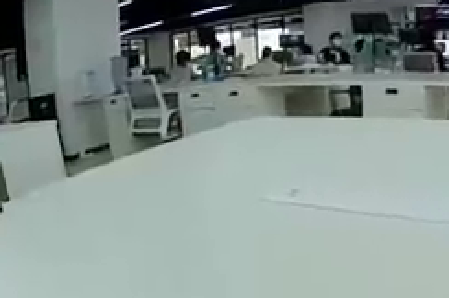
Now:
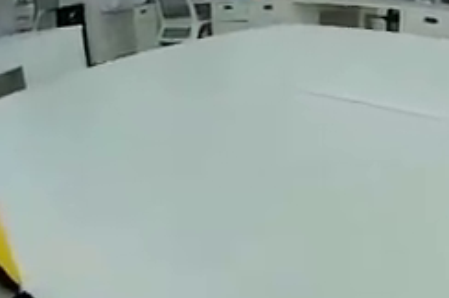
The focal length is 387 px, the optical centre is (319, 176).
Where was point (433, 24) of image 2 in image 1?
[394, 96]
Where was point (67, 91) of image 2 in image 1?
[52, 205]
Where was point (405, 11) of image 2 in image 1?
[366, 86]
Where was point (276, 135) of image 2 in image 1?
[252, 255]
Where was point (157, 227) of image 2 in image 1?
out of view
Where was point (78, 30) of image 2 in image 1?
[51, 125]
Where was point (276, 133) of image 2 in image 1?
[251, 253]
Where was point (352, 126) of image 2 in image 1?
[318, 238]
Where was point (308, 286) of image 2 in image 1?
out of view
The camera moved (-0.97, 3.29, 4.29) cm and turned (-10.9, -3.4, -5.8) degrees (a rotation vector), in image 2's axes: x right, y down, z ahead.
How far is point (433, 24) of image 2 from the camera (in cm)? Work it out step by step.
In image 1: (394, 96)
Lens distortion: too large to triangulate
Depth by eye ≈ 211.1 cm
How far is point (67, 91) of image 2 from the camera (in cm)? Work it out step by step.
In image 1: (52, 205)
Lens distortion: too large to triangulate
Depth by eye ≈ 46.2 cm
